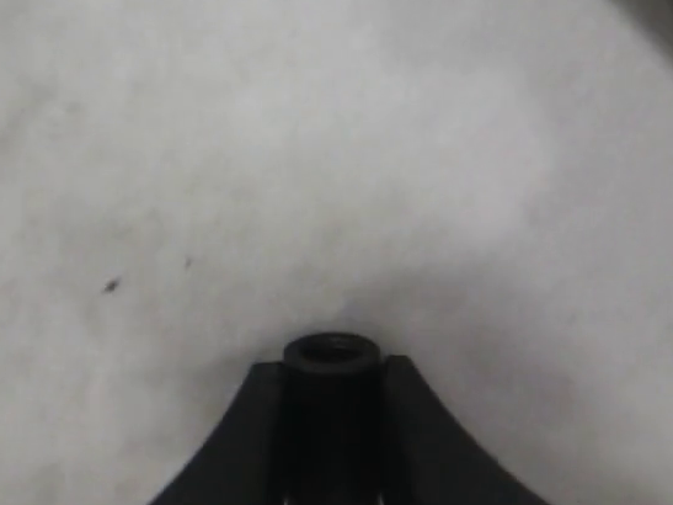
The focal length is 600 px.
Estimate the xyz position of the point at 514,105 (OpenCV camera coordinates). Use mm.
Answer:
(32, -26, 108)

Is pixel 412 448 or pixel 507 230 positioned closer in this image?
pixel 412 448

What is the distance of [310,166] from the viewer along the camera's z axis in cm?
10.8

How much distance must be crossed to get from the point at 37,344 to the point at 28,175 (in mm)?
32

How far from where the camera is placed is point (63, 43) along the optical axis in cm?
9.9

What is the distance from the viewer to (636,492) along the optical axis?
0.135m

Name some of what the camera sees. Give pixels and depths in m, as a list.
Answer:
- black sleeve [331, 425]: 0.104 m

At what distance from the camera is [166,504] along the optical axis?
0.245 ft

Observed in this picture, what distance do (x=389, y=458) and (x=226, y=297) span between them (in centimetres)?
4.1

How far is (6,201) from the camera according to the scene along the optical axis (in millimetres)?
105

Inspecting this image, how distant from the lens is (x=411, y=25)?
102mm

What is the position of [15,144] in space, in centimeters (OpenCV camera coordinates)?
(-5.5, -1.8, 10.3)

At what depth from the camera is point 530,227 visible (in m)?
0.115

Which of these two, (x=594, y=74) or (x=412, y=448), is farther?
(x=594, y=74)

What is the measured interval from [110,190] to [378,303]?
0.053m

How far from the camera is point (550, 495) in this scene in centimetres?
13.4

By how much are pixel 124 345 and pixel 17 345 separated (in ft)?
0.063
